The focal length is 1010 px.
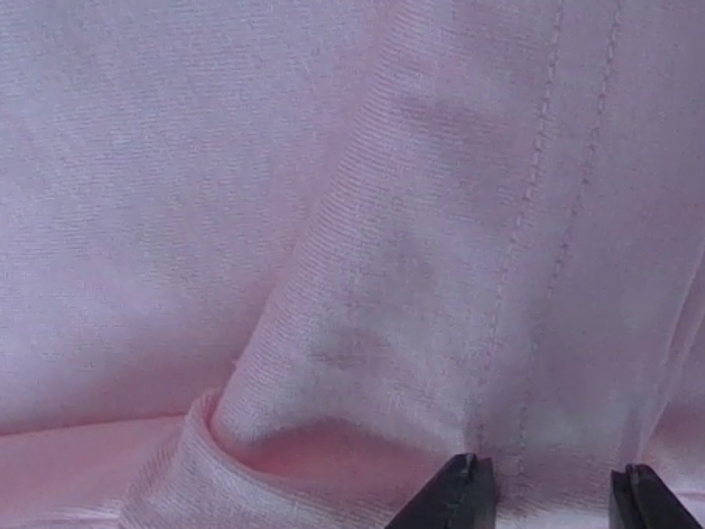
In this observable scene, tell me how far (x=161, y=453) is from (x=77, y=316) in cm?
2.5

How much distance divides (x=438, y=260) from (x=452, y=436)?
0.03 m

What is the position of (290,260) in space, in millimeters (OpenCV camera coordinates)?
(-8, 0, 144)

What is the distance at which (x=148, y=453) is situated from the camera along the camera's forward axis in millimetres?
169

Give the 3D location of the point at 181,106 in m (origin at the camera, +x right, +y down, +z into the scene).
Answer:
(-0.022, -0.021, 0.144)

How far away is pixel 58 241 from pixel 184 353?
0.02 m

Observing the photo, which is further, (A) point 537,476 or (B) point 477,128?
(A) point 537,476

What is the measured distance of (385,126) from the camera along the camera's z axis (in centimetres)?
12.9

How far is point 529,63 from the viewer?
120mm

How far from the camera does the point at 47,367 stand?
172mm

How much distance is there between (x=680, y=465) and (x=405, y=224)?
0.186 feet

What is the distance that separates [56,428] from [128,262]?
3.7 centimetres

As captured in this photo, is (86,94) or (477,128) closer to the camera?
(477,128)

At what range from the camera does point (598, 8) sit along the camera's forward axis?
4.52 inches

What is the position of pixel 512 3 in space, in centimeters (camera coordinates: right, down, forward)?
(1.9, -3.0, 11.7)

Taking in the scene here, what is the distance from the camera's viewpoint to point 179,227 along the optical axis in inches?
6.07

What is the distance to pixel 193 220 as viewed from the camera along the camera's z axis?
0.15 metres

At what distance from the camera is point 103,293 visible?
0.16m

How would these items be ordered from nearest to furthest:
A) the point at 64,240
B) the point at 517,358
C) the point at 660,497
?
1. the point at 660,497
2. the point at 517,358
3. the point at 64,240

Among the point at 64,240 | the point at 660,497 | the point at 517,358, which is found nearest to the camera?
the point at 660,497

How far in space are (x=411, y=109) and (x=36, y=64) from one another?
5.3cm

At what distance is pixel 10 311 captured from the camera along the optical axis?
0.552ft

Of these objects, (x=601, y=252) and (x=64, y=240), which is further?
(x=64, y=240)
